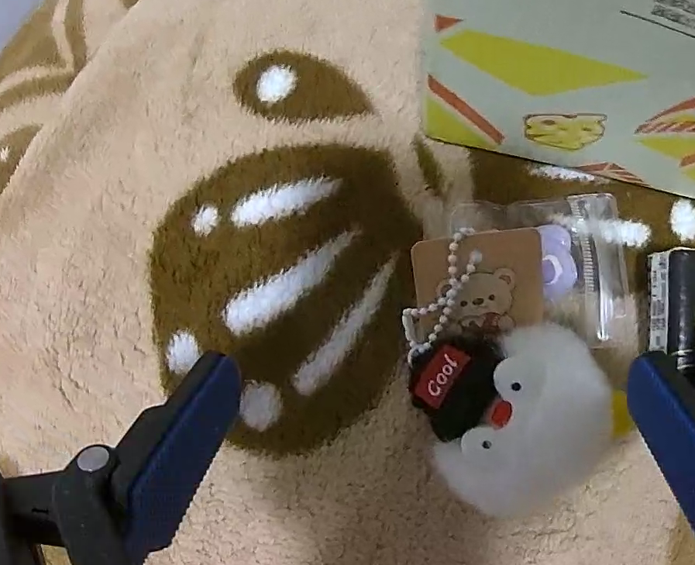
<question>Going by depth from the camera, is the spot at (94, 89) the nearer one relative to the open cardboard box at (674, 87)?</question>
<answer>No.</answer>
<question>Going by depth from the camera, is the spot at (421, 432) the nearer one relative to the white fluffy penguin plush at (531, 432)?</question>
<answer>No.</answer>
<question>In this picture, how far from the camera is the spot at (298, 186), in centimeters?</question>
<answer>18.0</answer>
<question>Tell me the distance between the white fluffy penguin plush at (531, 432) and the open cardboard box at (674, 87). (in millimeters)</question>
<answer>107</answer>
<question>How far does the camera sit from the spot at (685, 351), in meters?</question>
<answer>0.129</answer>
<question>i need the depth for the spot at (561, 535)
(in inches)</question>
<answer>5.7</answer>
